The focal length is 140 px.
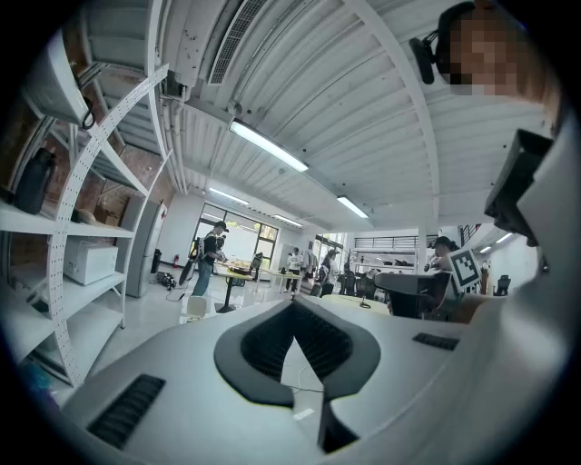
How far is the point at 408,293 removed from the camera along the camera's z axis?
0.156 metres

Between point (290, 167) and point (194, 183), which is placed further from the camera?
point (194, 183)

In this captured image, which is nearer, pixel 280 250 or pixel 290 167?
pixel 290 167

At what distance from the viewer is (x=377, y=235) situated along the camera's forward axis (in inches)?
196.86

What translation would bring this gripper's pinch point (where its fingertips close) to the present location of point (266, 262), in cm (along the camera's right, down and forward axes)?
(-99.0, 121.4, 515.2)

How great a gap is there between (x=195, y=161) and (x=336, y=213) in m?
4.230

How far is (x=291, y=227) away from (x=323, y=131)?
4.097 meters

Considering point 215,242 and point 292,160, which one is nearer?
point 292,160

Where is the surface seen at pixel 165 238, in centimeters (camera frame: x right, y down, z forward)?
(-420.5, 25.7, 363.9)

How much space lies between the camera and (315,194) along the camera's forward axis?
3.406 m

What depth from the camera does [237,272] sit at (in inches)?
90.96

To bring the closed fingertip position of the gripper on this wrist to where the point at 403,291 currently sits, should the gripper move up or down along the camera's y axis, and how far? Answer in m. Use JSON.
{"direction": "down", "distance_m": 0.036}

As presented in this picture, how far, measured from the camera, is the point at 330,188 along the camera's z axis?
107.04 inches

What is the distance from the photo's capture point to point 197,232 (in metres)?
4.484

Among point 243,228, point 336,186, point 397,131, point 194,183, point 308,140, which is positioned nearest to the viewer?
point 397,131

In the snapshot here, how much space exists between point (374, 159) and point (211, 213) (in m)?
5.320

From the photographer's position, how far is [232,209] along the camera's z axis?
5054mm

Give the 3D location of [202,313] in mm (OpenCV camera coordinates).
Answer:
(-862, 811, 1080)

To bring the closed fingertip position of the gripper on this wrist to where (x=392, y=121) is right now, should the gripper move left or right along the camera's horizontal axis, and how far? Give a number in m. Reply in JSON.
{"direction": "right", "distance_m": 1.221}

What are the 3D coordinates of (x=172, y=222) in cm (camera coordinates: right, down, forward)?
(-403.5, -26.6, 381.9)

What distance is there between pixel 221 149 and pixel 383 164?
294.1 centimetres

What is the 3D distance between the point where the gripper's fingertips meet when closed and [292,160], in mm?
1961

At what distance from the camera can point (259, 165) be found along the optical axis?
2.657m

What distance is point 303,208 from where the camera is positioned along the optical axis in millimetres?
4428

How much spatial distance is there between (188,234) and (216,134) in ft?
12.179

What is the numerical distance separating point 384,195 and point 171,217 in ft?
20.620

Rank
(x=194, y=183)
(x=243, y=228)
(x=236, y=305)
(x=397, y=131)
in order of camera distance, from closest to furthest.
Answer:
1. (x=397, y=131)
2. (x=236, y=305)
3. (x=194, y=183)
4. (x=243, y=228)
